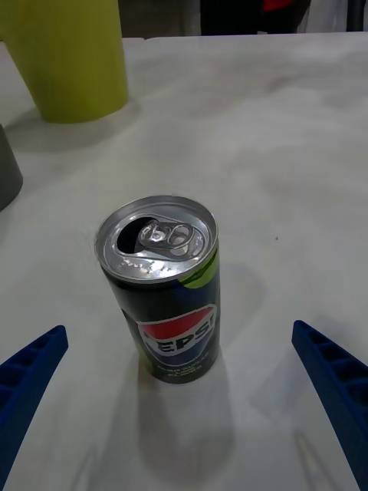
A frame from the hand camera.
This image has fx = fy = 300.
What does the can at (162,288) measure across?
1.8 inches
